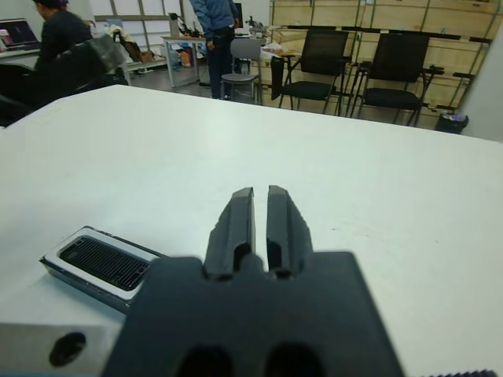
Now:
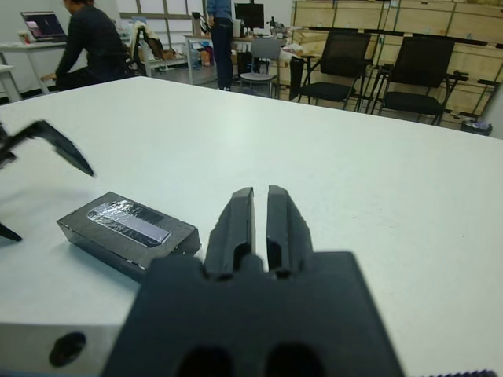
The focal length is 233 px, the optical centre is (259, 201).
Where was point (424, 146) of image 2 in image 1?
[402, 148]
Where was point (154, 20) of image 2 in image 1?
[130, 21]
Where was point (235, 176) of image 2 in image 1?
[218, 190]
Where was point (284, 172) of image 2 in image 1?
[267, 183]
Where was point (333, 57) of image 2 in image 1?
[313, 56]
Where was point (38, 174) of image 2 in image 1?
[14, 199]
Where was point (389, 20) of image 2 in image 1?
[365, 17]
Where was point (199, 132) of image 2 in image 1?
[180, 144]
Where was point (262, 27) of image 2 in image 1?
[241, 26]
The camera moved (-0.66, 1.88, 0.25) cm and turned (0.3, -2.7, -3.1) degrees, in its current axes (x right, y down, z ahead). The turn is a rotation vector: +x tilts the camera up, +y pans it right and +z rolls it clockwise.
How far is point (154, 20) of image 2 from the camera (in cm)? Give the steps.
In image 1: (130, 21)
Lens distortion: small
Without the rotation = (130, 21) rotated by (-0.3, 2.7, 3.1) degrees = (154, 21)
Parallax in y = 21 - 20 = 1 px, too small to triangulate
Depth by eye ≈ 438.9 cm
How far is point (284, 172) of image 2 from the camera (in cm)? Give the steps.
In image 1: (267, 183)
Lens distortion: small
Without the rotation = (267, 183) rotated by (-0.3, 2.7, 3.1) degrees = (279, 185)
Parallax in y = 185 - 172 = 13 px
Pixels from centre = 185 - 201 = -16 px
Depth = (focal length * move down - pixels from centre * move ahead) / parallax = (233 * 1.88 - (-16) * 0.25) / 13 = (438.04 - (-4)) / 13 = 442.04 / 13 = 34.0 cm
